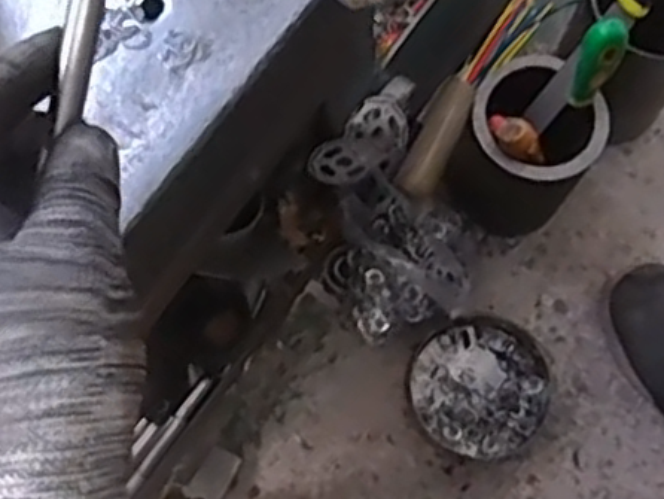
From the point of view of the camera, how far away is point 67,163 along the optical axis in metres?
0.302

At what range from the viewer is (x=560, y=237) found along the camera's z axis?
35.44 inches

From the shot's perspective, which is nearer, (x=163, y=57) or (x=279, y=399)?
(x=163, y=57)

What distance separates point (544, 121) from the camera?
0.793 m

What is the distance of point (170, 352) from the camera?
0.772m

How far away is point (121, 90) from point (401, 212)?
44.3cm

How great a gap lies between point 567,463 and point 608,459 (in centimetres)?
3.6

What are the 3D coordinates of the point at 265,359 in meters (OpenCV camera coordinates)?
(-0.060, 0.101, 0.851)

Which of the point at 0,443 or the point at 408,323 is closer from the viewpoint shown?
the point at 0,443

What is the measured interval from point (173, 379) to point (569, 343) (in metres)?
0.362

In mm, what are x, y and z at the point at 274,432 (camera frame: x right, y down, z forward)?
(-51, 164, 835)

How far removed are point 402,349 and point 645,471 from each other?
239mm

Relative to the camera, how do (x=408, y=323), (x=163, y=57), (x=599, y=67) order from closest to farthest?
(x=163, y=57), (x=599, y=67), (x=408, y=323)

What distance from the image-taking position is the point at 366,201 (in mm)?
817

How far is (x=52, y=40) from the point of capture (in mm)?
309

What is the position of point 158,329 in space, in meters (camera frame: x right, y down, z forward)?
(-0.142, 0.066, 0.762)

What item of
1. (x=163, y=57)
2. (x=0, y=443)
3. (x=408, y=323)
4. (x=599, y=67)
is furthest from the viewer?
(x=408, y=323)

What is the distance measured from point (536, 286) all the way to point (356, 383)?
0.194 metres

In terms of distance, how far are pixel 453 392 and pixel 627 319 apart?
0.555 ft

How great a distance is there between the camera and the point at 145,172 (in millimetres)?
436

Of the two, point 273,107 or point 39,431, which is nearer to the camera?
point 39,431

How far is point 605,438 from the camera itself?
0.839m

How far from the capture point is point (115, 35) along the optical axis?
1.508ft
